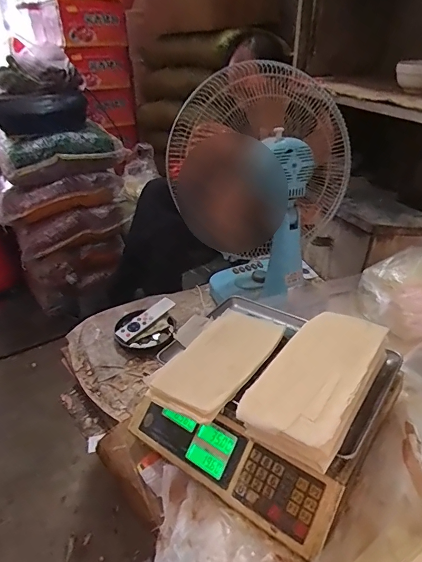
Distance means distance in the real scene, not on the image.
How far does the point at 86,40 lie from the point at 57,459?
6.410ft

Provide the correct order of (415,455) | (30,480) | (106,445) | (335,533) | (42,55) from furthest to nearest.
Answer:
(42,55)
(30,480)
(106,445)
(415,455)
(335,533)

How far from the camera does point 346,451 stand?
0.50m

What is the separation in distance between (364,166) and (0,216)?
1.31 m

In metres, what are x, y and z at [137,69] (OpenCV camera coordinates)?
(-0.374, -1.076, 2.045)

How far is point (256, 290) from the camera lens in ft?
3.14

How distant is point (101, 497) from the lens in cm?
106.5

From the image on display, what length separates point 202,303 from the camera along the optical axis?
101.0 centimetres

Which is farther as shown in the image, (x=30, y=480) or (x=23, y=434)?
(x=23, y=434)

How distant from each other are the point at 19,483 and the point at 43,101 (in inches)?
48.83

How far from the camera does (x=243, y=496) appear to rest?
53.9 cm

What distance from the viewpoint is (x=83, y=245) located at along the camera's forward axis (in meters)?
1.70

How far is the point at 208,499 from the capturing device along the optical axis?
1.871 feet

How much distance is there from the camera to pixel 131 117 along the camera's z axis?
2.51 meters

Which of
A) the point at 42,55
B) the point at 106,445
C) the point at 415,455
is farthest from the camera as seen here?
the point at 42,55

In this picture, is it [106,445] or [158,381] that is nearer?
[158,381]

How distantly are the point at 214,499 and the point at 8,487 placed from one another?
2.660ft

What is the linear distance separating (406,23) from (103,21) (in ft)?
4.70

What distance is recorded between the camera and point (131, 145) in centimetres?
224.1

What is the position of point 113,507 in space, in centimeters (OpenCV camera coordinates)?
(-25.3, 58.5, 103.8)

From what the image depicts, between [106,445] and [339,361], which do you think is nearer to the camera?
[339,361]

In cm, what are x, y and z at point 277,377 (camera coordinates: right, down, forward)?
(9.3, 13.4, 55.9)

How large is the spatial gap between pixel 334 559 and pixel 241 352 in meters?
0.30
